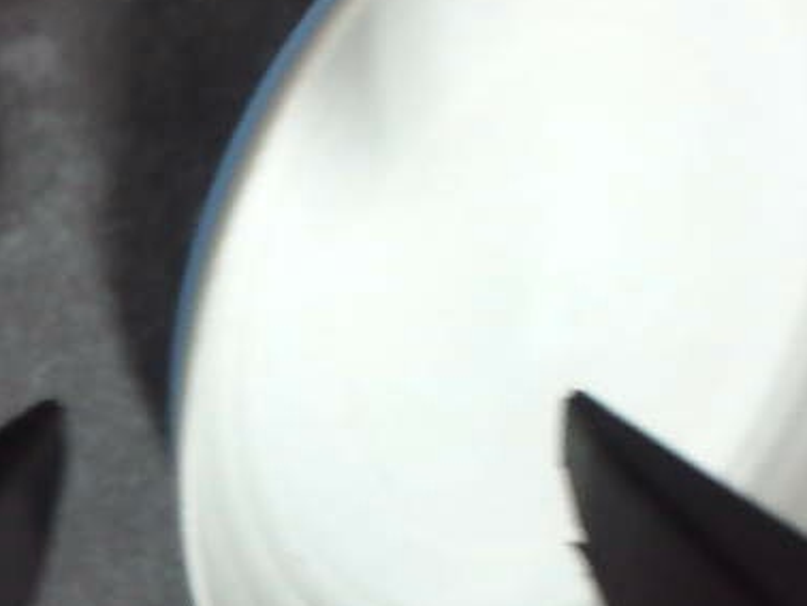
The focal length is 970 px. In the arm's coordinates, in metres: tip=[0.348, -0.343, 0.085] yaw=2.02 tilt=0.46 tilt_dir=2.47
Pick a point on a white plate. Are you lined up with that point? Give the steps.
White plate: at (622, 135)
Going straight down, the gripper lands at: (219, 332)
Error right in the image ≈ 0.087 m
Error up in the image ≈ 0.028 m
Image right, in the arm's axes = (cos(yaw), sin(yaw)) = (cos(2.02), sin(2.02)) = (-0.434, 0.901)
Image up, in the arm's axes = (-sin(yaw), cos(yaw)) = (-0.901, -0.434)
Move = error right · image right + error up · image up = 0.087 · (-0.434, 0.901) + 0.028 · (-0.901, -0.434) = (-0.063, 0.066) m
New position = tip + move = (0.348, -0.343) + (-0.063, 0.066) = (0.285, -0.277) m
Distance to move = √((-0.063)² + 0.066²) = 0.091 m
Lined up (within 0.02 m)? 0.091 ≥ 0.02, so no
